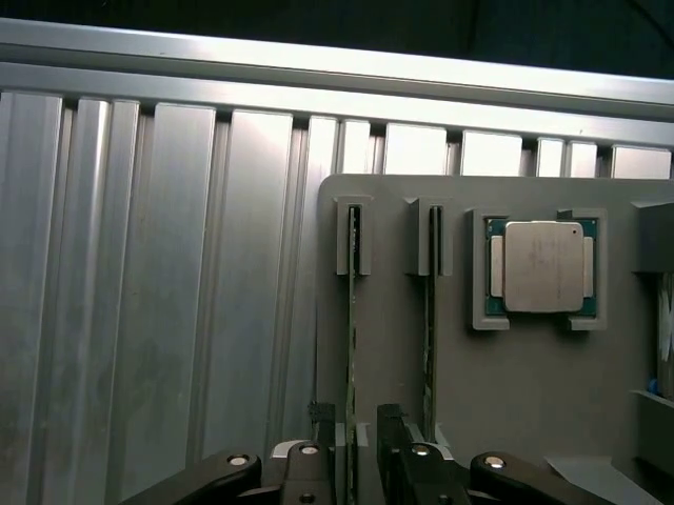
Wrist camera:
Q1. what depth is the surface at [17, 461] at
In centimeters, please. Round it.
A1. 21 centimeters.

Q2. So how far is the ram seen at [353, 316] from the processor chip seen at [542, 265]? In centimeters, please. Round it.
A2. 9 centimeters.

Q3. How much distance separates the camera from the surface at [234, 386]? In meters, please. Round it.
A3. 0.21 meters.

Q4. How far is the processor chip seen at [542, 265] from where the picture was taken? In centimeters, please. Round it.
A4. 19 centimeters.

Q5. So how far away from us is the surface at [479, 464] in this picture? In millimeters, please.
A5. 98 millimeters.

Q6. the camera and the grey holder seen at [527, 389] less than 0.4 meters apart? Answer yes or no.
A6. Yes.

